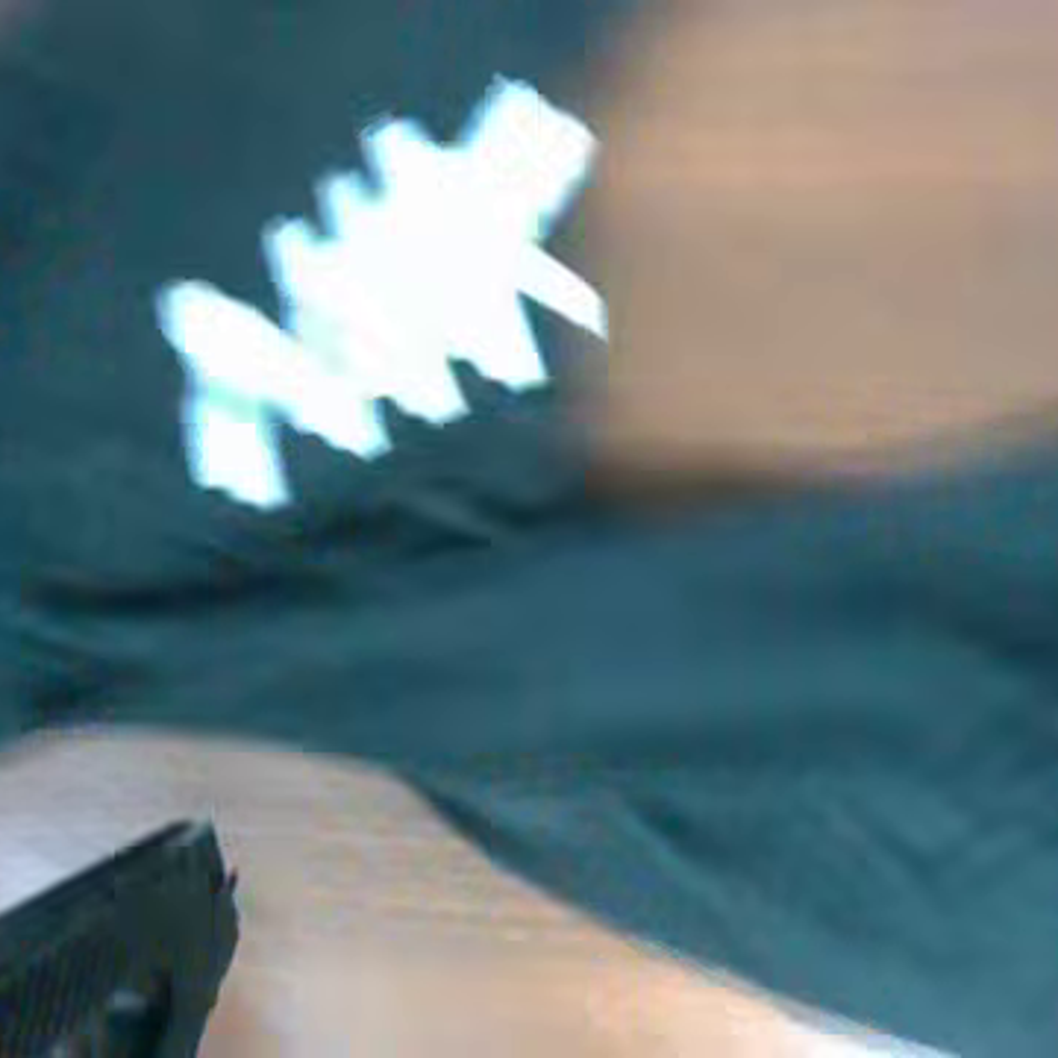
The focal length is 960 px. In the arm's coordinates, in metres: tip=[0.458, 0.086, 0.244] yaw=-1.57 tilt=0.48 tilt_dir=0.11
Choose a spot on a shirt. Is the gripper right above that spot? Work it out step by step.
Shirt: at (765, 733)
Where the gripper would land: (712, 652)
Offset right in the image ≈ 0.019 m
Offset up in the image ≈ -0.029 m
Image right, in the arm's axes = (cos(yaw), sin(yaw)) = (cos(-1.57), sin(-1.57)) = (0.001, -1.000)
Image up, in the arm's axes = (-sin(yaw), cos(yaw)) = (1.000, 0.001)
Move = offset right · image right + offset up · image up = 0.019 · (0.001, -1.000) + (-0.029) · (1.000, 0.001) = (-0.029, -0.019) m
Target = tip + move = (0.458, 0.086) + (-0.029, -0.019) = (0.429, 0.067) m
Length of the move = √((-0.029)² + (-0.019)²) = 0.035 m
Lined up (within 0.02 m)? 0.035 ≥ 0.02, so no
